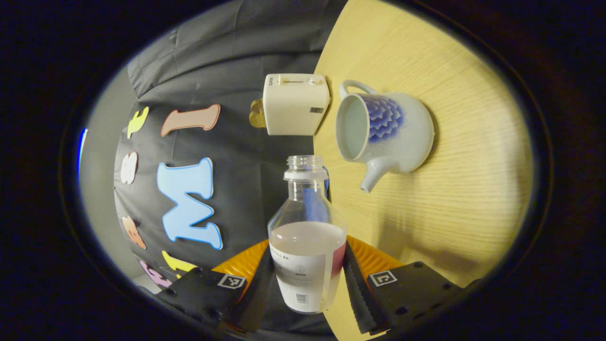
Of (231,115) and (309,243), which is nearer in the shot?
(309,243)

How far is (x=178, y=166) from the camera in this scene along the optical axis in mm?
454

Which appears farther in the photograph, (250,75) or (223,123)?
(223,123)

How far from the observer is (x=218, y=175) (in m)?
0.484

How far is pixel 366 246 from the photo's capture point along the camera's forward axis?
10.6 centimetres

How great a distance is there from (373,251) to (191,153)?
0.640 m

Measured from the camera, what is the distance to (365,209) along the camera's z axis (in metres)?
0.220

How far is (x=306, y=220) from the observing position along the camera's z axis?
0.097 metres

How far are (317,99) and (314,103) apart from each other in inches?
0.57

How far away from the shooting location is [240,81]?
44.9 centimetres

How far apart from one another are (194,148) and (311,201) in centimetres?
58.4

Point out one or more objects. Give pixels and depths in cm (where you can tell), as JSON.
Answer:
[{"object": "lidless teapot", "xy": [384, 132]}, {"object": "water bottle", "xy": [306, 246]}, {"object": "toaster", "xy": [296, 104], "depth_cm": 31.0}]

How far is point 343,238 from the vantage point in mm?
99

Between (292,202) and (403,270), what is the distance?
95 mm

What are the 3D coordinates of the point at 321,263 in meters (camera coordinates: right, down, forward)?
(0.013, 0.070, 0.087)

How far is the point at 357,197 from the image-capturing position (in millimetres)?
249

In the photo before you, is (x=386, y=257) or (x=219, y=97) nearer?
(x=386, y=257)

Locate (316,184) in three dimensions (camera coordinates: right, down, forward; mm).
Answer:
(10, 9, 106)
